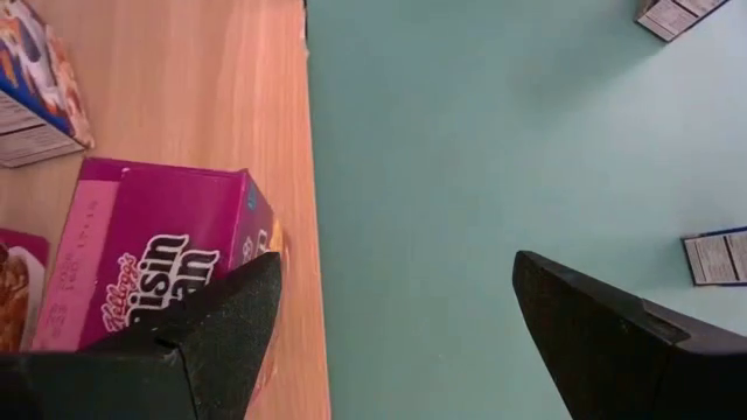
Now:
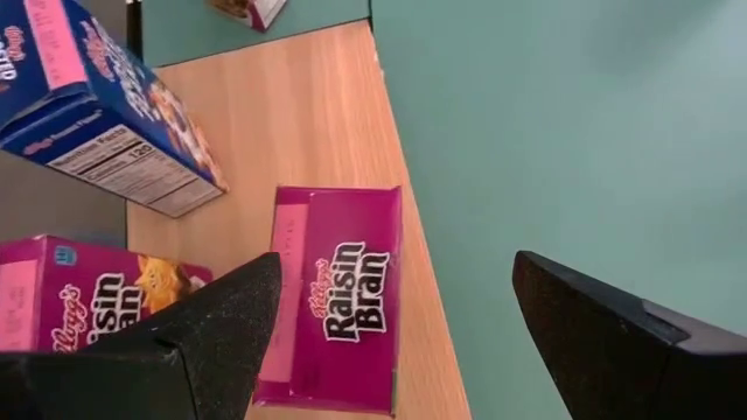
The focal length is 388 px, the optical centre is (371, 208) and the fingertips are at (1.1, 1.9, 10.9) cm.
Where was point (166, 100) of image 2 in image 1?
[12, 14]
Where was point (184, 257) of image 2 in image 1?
[11, 221]
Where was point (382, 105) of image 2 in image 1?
[299, 87]
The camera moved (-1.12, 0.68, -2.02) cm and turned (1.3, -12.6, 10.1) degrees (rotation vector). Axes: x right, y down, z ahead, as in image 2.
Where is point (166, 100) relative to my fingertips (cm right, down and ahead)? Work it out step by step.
In image 1: (12, 14)
Lens distortion: small
Without the rotation = (12, 14) rotated by (-1.3, 12.6, -10.1) degrees = (126, 102)
Disparity in x = 126 − 166 = -40 px
Pixels from centre = 126 − 371 = -245 px
Depth = (focal length × move right − pixels from centre × move ahead) ÷ disparity = (388 × (-1.12) − (-245) × (-2.02)) ÷ (-40) = (-434.56 − 494.9) ÷ (-40) = -929.46 ÷ (-40) = 23.2 cm
Right of the camera = (x − centre x) × depth ÷ focal length = (166 − 371) × 23.2 ÷ 388 = -12.3 cm
Down from the camera = (y − centre y) × depth ÷ focal length = (100 − 208) × 23.2 ÷ 388 = -6.5 cm
From the fingertips = (right, down, depth) − fingertips = (-12.3, -6.5, 23.2) − (1.1, 1.9, 10.9) = (-13.4, -8.4, 12.3) cm
Would closing now pinch that exact spot? no
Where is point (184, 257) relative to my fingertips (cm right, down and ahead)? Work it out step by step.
In image 1: (11, 221)
Lens distortion: small, but the point shifts too little to triangulate reliably
Estimated depth ≈ 25.5 cm
Right of the camera = (x − centre x) × depth ÷ focal length = (184 − 371) × 25.5 ÷ 388 = -12.3 cm
Down from the camera = (y − centre y) × depth ÷ focal length = (257 − 208) × 25.5 ÷ 388 = 3.2 cm
From the fingertips = (right, down, depth) − fingertips = (-12.3, 3.2, 25.5) − (1.1, 1.9, 10.9) = (-13.4, 1.3, 14.6) cm
Would closing now pinch that exact spot? no
